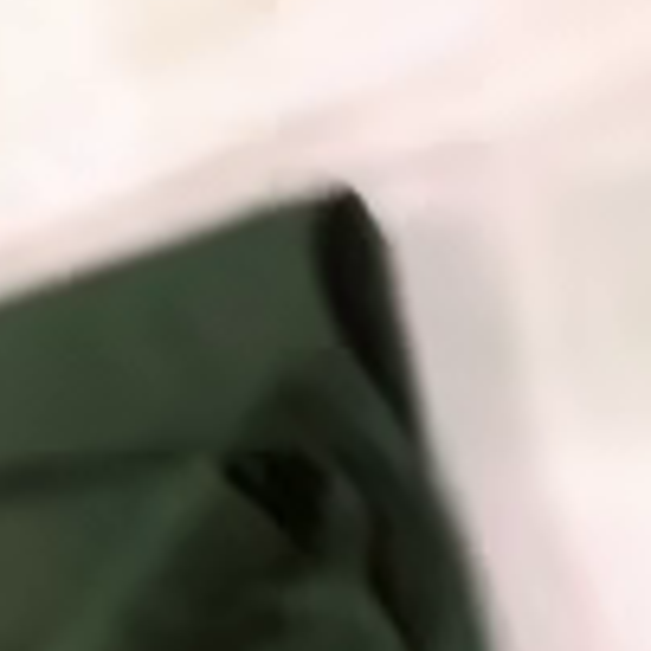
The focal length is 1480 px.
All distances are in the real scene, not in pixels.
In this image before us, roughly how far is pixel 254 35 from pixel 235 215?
0.104 ft

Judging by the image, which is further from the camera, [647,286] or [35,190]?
[35,190]

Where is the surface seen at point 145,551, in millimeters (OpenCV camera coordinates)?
(-36, 45, 295)

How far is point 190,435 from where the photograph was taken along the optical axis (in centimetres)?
28.1

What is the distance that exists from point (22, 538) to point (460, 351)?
0.405 feet

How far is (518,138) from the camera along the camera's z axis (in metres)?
0.228

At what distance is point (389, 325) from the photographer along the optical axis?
25.2 centimetres

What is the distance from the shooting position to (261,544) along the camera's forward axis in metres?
0.279

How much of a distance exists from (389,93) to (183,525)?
3.74 inches

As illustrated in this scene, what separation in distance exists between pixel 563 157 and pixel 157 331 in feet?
0.299

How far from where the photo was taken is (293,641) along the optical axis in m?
0.284

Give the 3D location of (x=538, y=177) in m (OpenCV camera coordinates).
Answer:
(0.032, -0.022, 0.228)

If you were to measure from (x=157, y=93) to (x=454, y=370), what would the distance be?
7.8cm

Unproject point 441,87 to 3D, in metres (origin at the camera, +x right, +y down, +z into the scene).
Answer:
(0.018, -0.036, 0.236)

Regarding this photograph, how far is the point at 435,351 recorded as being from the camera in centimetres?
24.8

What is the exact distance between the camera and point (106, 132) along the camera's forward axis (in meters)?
0.288

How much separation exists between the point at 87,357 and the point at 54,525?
0.041 m

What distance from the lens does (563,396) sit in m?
0.234

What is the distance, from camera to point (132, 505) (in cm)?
29.4
